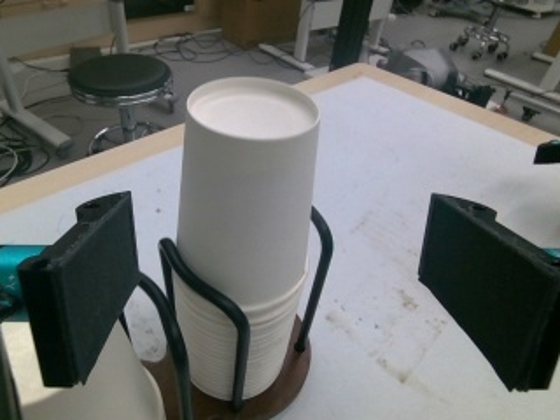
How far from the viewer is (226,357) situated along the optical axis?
0.213 metres

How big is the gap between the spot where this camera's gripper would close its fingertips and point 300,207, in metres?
0.055

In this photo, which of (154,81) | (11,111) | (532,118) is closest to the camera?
(154,81)

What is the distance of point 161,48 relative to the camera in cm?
242.7

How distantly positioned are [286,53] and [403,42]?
958mm

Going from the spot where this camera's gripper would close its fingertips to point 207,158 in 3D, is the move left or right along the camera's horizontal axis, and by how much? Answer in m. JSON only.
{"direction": "left", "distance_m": 0.027}

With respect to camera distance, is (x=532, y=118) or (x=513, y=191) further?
(x=532, y=118)

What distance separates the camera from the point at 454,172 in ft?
1.718

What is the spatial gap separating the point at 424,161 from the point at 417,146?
0.127ft

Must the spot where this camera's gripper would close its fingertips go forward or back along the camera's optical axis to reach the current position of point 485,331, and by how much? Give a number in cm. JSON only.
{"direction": "back", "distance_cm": 2.8}

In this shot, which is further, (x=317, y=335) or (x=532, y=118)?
(x=532, y=118)

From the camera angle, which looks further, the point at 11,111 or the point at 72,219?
the point at 11,111

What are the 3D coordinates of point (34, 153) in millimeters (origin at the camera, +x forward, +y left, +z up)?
(1472, 1019, 236)

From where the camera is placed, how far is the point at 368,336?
0.315 metres

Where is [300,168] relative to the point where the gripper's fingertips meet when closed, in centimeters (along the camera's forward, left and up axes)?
(3.9, -0.8, 2.3)

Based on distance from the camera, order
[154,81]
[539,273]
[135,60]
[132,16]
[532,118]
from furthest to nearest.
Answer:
[132,16] → [532,118] → [135,60] → [154,81] → [539,273]

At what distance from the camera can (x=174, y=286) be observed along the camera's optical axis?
0.647ft

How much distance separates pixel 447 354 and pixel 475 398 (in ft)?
0.113

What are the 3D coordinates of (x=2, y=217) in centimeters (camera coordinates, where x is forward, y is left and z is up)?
(35.5, 28.0, -0.8)

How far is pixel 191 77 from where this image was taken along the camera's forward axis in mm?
2117

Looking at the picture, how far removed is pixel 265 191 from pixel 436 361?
240 mm

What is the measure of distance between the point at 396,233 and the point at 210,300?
0.951 ft

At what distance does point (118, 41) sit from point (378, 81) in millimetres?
1550

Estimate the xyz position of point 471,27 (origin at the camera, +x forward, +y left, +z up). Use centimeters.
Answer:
(327.5, -157.5, 151.6)

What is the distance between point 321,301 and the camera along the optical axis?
33.5 centimetres

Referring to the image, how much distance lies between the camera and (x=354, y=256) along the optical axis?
0.382 metres

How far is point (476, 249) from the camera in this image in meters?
0.088
